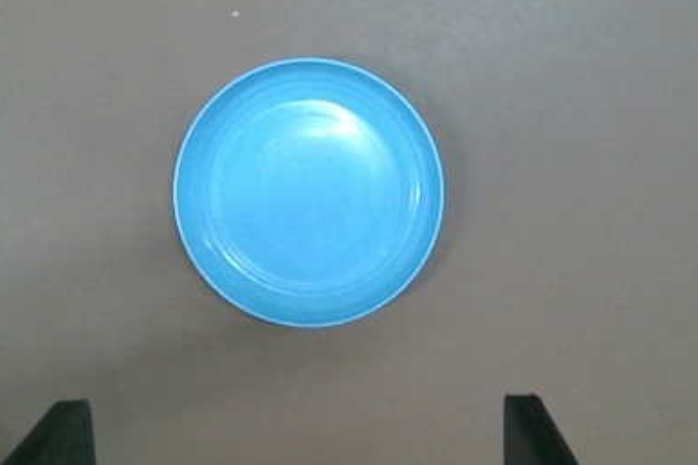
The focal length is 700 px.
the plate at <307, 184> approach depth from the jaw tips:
361 millimetres
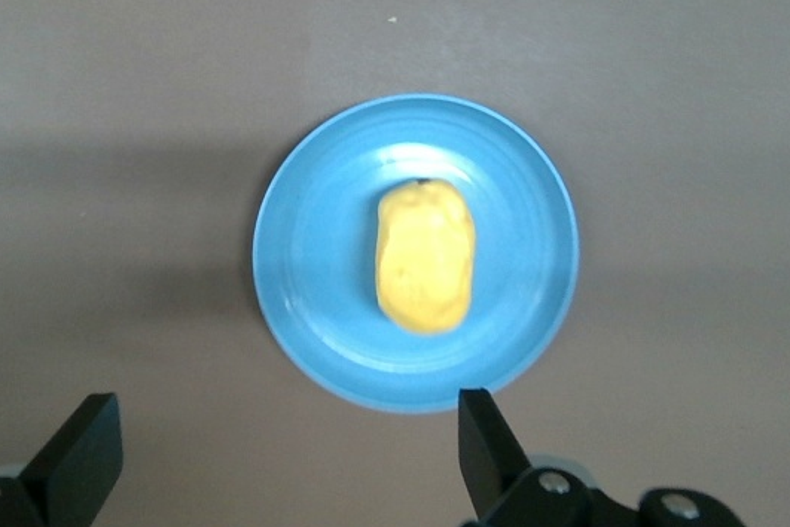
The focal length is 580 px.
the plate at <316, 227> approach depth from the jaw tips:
199 millimetres
